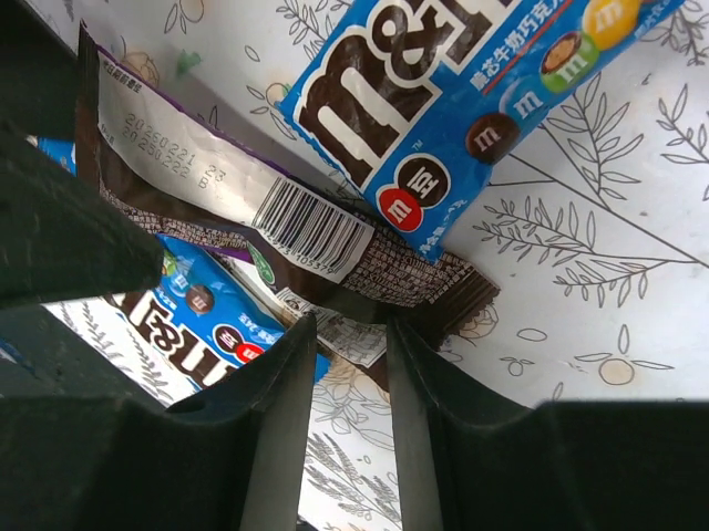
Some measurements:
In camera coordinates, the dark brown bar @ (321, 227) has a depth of 12 centimeters.
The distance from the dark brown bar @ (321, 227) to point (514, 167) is 5 centimeters.
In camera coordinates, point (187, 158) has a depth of 12 centimeters.
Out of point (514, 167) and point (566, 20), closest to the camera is point (566, 20).
